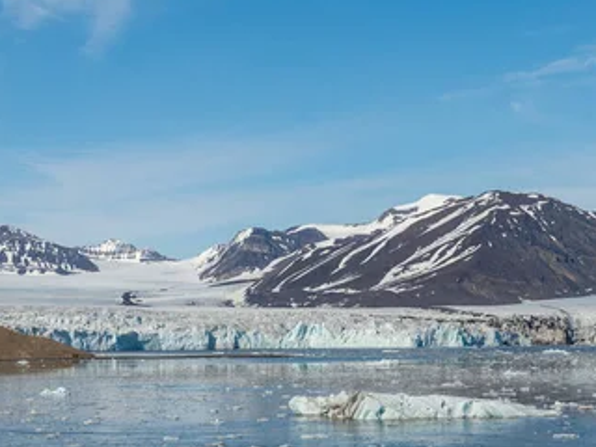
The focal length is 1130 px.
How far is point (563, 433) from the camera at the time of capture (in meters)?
23.8

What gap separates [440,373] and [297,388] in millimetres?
12585

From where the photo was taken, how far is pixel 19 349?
234 feet

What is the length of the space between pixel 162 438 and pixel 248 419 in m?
4.62

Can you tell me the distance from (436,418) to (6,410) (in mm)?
11949

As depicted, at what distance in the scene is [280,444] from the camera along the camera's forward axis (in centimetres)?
2270

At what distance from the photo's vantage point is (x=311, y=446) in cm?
2226

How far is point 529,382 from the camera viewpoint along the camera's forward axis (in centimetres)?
4293

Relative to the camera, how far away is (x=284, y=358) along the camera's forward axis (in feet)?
240

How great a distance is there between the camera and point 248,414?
30.1 m

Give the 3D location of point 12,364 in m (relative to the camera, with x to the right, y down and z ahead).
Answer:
(-15.88, 7.87, 64.11)

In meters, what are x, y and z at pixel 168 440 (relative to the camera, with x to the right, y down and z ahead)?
(-2.71, 4.55, 23.74)

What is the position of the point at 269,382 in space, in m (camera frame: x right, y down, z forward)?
(-1.15, 6.34, 44.94)

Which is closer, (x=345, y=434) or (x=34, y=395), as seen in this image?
(x=345, y=434)

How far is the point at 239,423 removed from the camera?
90.1 feet

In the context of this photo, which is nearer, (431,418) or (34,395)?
(431,418)

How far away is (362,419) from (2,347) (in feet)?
155

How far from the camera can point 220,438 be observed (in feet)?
78.7

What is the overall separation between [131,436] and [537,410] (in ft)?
34.7

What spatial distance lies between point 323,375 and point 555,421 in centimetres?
2449
